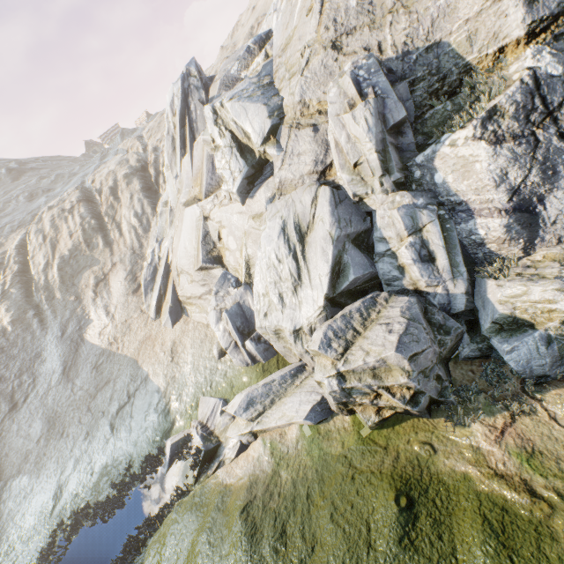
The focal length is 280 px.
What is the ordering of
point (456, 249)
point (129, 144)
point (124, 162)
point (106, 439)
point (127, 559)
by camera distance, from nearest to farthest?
point (456, 249)
point (127, 559)
point (106, 439)
point (124, 162)
point (129, 144)

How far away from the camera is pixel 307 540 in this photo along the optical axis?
21.1 ft

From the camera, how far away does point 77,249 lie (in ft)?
94.4

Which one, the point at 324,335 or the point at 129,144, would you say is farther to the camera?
the point at 129,144

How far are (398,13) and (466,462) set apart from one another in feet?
40.9

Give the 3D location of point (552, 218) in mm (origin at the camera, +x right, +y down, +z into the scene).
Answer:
(6428, -1520, 6711)

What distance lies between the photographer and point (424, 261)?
8.01 metres

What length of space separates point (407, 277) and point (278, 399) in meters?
6.31

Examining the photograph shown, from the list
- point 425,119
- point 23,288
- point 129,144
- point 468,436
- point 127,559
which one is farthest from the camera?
point 129,144

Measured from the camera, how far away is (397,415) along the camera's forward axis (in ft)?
25.1

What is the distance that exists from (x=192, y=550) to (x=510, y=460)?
8.51 metres

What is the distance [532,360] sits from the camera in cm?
615

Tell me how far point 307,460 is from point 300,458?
0.27 meters

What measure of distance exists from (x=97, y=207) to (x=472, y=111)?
37.8 metres

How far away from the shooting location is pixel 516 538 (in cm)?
475

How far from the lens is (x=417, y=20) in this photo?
8461mm

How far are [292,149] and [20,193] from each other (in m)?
63.2

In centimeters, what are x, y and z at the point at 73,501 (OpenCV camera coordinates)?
(-1023, 1079, 1384)

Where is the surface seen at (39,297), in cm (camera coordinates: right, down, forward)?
(-2308, 147, 2681)

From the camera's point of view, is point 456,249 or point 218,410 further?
point 218,410

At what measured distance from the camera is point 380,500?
20.3 ft

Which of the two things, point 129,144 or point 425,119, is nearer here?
point 425,119

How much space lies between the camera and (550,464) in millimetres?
5191
